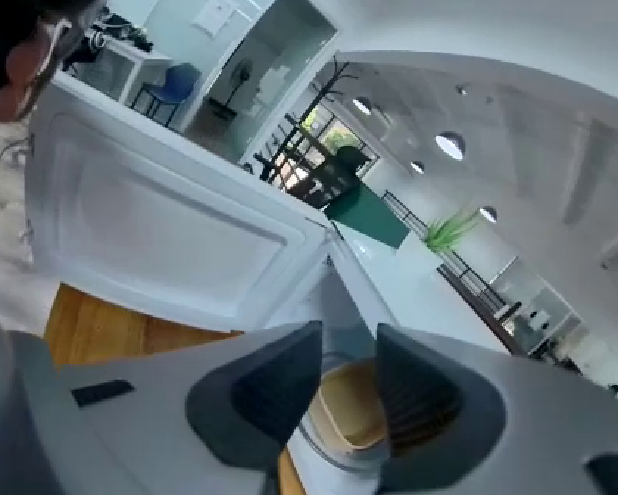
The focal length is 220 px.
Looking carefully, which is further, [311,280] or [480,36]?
[480,36]

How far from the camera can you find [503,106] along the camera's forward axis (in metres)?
2.309

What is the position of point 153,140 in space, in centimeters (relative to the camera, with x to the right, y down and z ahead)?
(-14.5, -9.2, 17.3)

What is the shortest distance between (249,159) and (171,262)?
328.0 centimetres

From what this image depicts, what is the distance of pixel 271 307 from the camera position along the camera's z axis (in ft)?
1.142

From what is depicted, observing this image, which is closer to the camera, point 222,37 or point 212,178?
point 212,178

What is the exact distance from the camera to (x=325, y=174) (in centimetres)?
149.0

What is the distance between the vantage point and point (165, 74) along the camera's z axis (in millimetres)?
1995

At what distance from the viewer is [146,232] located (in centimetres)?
24.0

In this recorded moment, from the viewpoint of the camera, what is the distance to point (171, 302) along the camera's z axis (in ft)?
1.036

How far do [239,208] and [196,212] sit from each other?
0.050 metres

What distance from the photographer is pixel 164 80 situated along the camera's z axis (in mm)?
2029

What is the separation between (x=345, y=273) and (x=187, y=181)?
7.57 inches

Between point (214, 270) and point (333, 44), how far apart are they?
327.3cm

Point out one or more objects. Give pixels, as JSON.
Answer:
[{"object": "container", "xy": [349, 414]}]

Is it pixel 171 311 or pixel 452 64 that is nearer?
pixel 171 311

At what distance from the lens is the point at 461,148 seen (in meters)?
2.370

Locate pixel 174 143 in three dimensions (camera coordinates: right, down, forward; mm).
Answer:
(-131, -94, 187)
